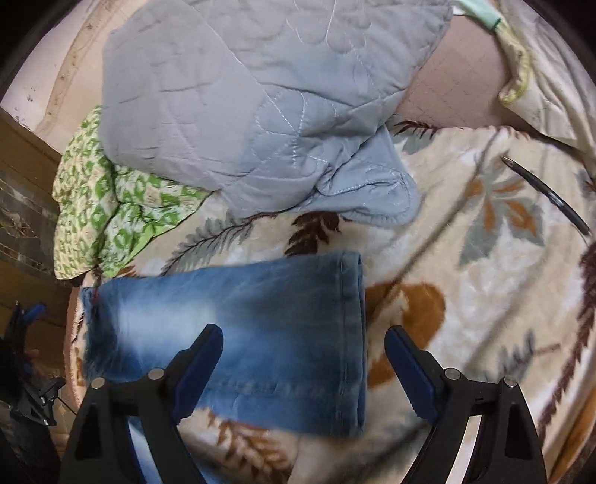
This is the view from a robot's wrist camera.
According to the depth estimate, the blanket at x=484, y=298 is 0.158 meters from the camera.
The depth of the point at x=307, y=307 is 0.193 meters.
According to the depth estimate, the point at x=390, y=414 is 0.152 meters from the camera.
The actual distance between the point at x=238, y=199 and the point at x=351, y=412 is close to 0.228 meters.
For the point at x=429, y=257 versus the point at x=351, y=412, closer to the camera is the point at x=351, y=412.
